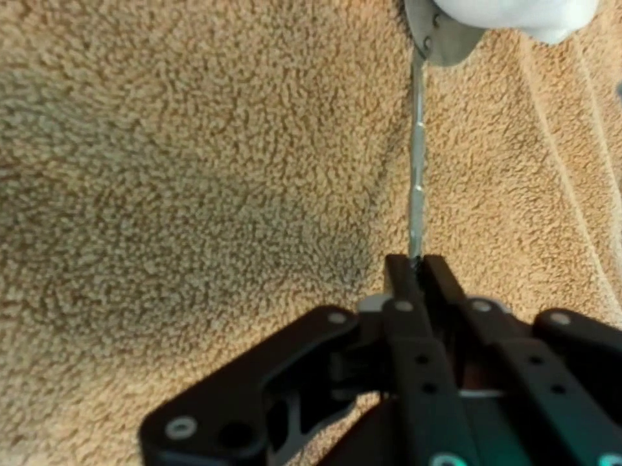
Measured from the camera, the blade @ (448, 44) is 20 cm away.
Of the spatula @ (416, 142) and the spot at (37, 222), the camera is closer to the spot at (37, 222).
Looking through the camera, the spot at (129, 124) is about 13 cm away.
The camera sees the spot at (343, 134) at a depth of 18 cm.
The camera's distance to the spot at (21, 250) comes out to 12 cm.
